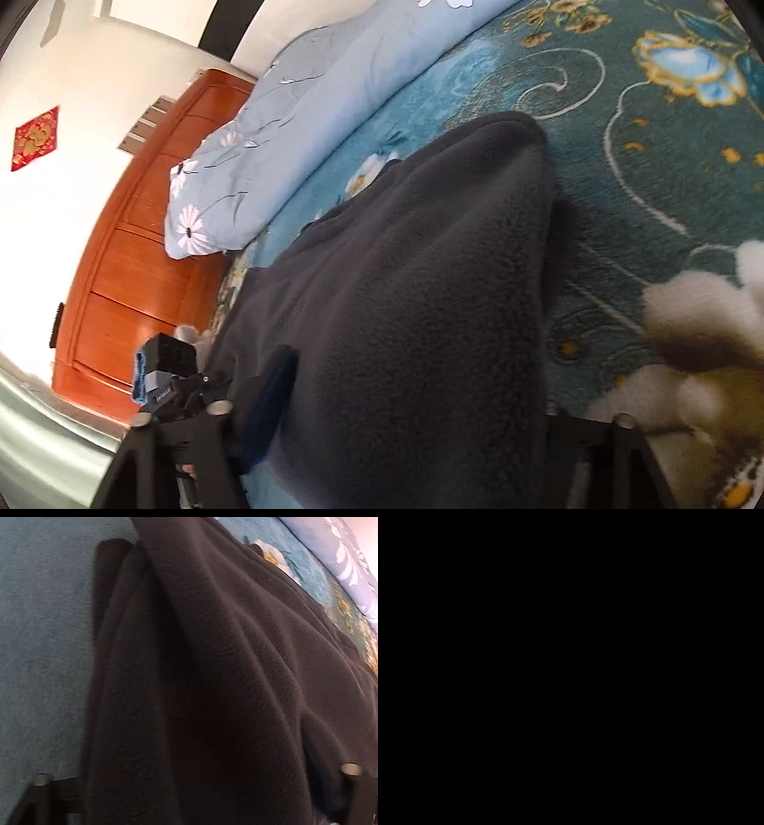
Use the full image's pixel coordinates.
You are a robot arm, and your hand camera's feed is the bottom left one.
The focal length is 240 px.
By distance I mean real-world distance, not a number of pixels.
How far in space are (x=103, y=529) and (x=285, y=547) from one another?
0.287 metres

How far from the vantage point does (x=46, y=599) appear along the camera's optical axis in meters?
0.104

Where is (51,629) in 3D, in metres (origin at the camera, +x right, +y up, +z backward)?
(-0.071, 0.019, -0.104)

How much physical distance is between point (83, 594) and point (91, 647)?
1.23 inches

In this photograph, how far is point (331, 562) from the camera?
403 mm

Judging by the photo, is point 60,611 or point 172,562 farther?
point 60,611

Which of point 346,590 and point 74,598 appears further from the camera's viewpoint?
point 346,590

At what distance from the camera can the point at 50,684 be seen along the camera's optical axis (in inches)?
3.91

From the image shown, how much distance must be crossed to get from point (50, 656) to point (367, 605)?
0.756 m

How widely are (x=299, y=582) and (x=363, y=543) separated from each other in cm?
300.5

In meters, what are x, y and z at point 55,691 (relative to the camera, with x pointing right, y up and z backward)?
(-0.065, -0.011, -0.100)

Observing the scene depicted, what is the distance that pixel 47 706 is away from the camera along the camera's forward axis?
0.316ft

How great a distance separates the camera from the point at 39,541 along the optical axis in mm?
103

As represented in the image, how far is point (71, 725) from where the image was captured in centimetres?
10.1

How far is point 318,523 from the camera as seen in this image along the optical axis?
0.340 m

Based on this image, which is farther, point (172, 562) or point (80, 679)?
point (80, 679)

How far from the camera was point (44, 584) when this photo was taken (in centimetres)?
10.4
